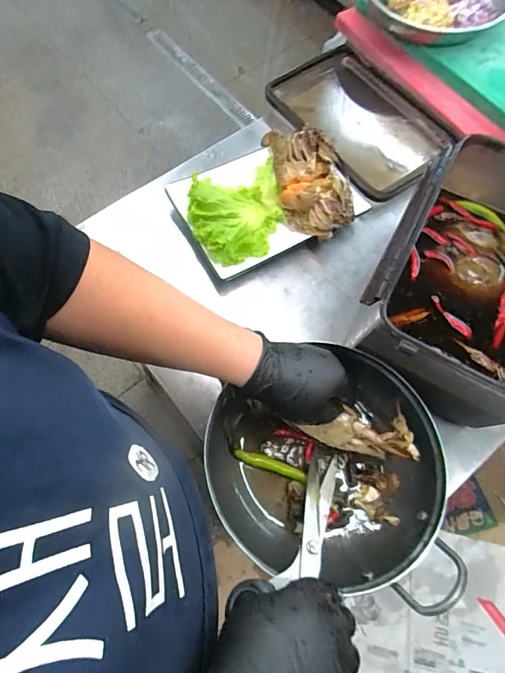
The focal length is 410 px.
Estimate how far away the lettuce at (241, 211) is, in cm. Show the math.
Edge pixels: (186, 219), (278, 193)
Real span ≈ 13.6 cm
Span in the image = √((278 - 186)² + (219 - 193)²) = 96 px
Distance = focal length · real span / span in the image = 410 · 13.6 / 96 = 58.1 cm
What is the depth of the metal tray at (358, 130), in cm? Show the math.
Edge pixels: (303, 64), (420, 175)
Real span ≈ 27.3 cm
Span in the image = √((420 - 303)² + (175 - 64)²) = 161 px
Distance = focal length · real span / span in the image = 410 · 27.3 / 161 = 69.5 cm
